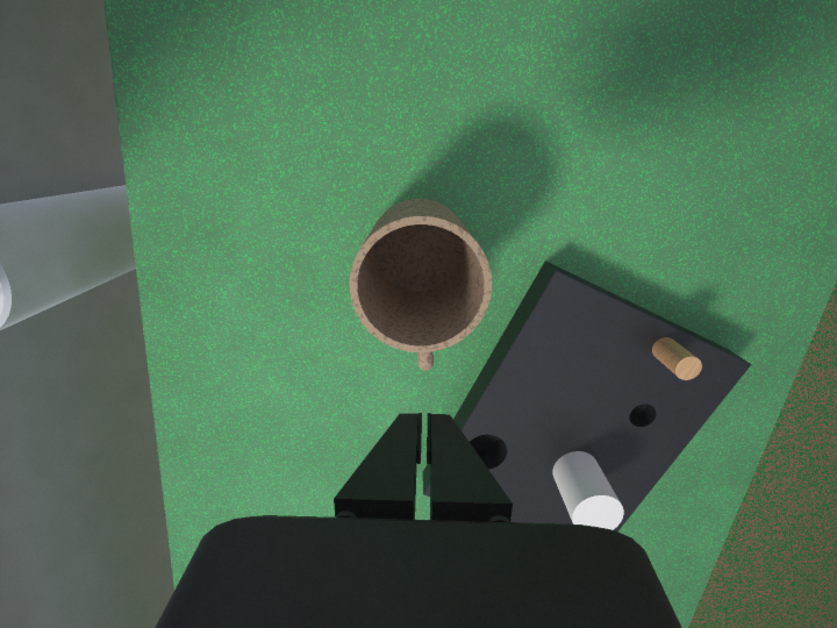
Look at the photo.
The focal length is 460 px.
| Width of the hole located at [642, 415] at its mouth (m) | 0.021 m |
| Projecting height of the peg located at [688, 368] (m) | 0.032 m |
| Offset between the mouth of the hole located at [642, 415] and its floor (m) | 0.014 m |
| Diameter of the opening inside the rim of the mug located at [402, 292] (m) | 0.068 m |
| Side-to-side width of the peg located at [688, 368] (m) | 0.017 m |
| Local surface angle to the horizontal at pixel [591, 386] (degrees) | 0° |
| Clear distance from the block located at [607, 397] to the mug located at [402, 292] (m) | 0.052 m |
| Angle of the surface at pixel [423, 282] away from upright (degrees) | 90° |
